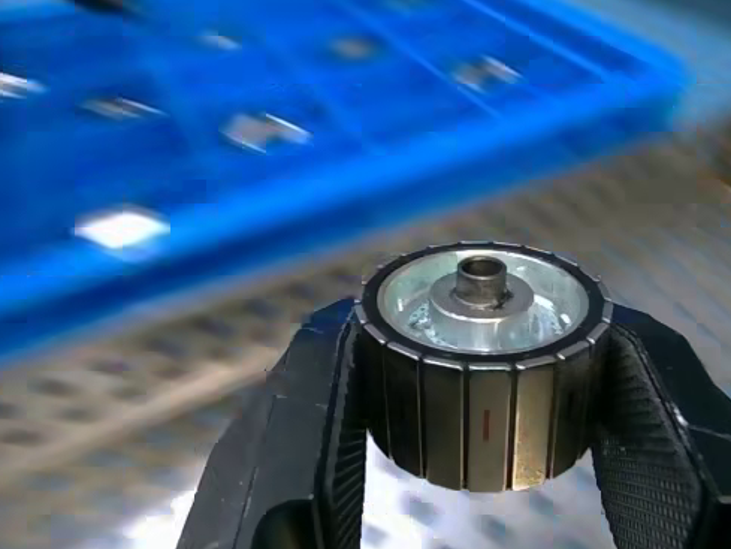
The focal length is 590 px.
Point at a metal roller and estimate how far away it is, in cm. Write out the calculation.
Pixel: (485, 334)
Opposite edges: (359, 350), (596, 382)
Apparent size = √((596 − 359)² + (382 − 350)²) = 239 px
Physical size ≈ 3.2 cm
Depth = focal length × physical size ÷ apparent size = 590 × 3.2 ÷ 239 = 7.9 cm
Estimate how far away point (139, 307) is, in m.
0.162
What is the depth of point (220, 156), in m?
0.246
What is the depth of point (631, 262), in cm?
22.9
